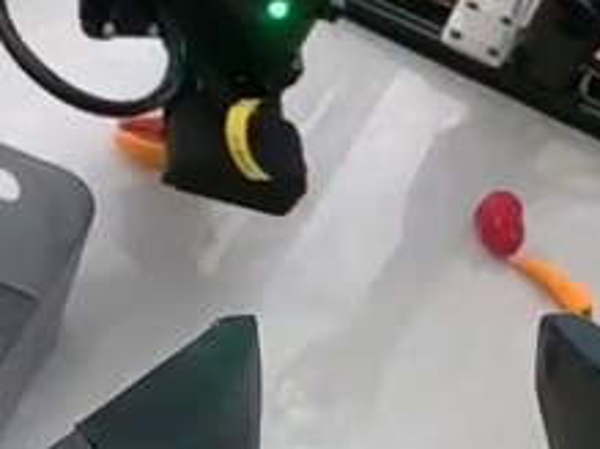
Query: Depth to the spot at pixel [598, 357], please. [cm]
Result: 9.1
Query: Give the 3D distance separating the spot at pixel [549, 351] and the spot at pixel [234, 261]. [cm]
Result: 38.8
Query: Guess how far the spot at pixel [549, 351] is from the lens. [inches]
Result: 4.0
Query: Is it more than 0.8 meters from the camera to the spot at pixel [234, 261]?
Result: No.
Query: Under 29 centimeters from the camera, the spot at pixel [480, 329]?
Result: No.
